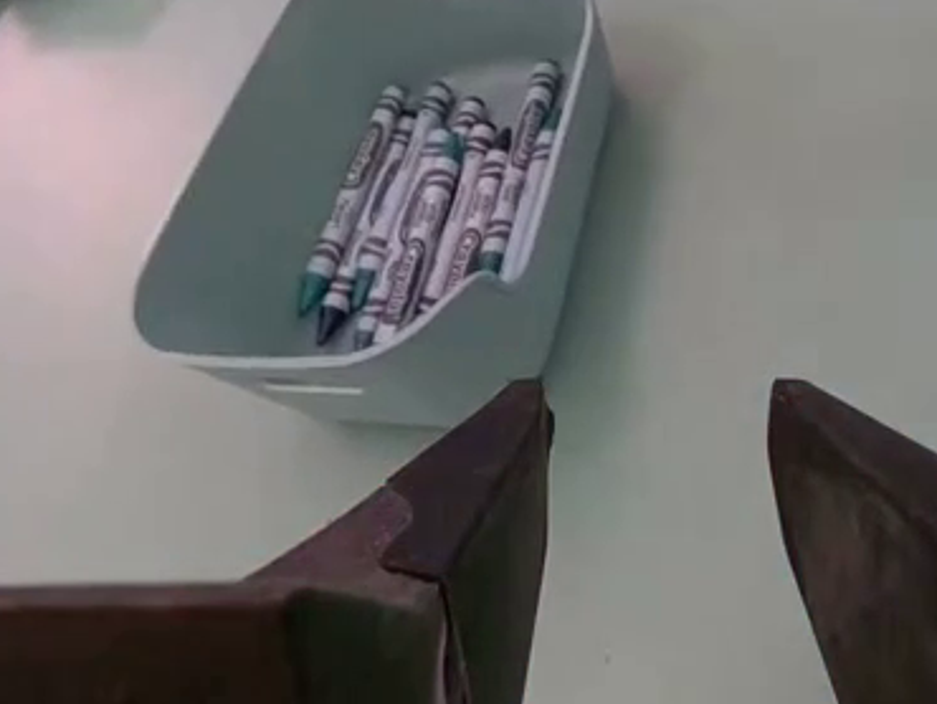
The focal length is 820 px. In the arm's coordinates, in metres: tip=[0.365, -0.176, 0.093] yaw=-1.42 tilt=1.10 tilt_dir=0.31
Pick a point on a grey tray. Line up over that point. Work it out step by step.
Grey tray: pixel (259, 310)
Going straight down, the gripper lands at: (752, 622)
Offset right in the image ≈ -0.128 m
Offset up in the image ≈ 0.096 m
Image right, in the arm's axes = (cos(yaw), sin(yaw)) = (cos(-1.42), sin(-1.42)) = (0.150, -0.989)
Image up, in the arm's axes = (-sin(yaw), cos(yaw)) = (0.989, 0.150)
Move = offset right · image right + offset up · image up = -0.128 · (0.150, -0.989) + 0.096 · (0.989, 0.150) = (0.076, 0.141) m
Goal = tip + move = (0.365, -0.176) + (0.076, 0.141) = (0.441, -0.035) m
Length of the move = √(0.076² + 0.141²) = 0.160 m
Lined up already (within 0.02 m)? 0.160 ≥ 0.02, so no
